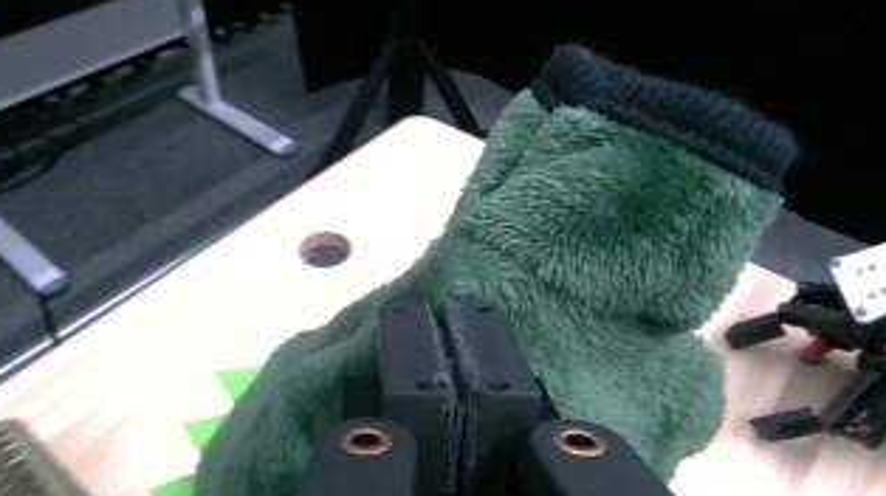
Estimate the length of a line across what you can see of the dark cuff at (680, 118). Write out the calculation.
Actual span ≈ 5.4 cm
Endpoints: (546, 68), (794, 160)
Span in pixels = sqrt((794 - 546)^2 + (160 - 68)^2) = 265 px
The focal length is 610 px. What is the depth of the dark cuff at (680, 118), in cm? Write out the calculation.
Depth = focal length * actual span / span in pixels = 610 * 5.4 / 265 = 12.4 cm
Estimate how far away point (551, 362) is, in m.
0.114
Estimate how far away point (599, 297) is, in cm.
11.4
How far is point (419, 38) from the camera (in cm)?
154.5
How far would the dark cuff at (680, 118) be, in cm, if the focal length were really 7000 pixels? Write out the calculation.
Depth = focal length * actual span / span in pixels = 7000 * 5.4 / 265 = 142.6 cm
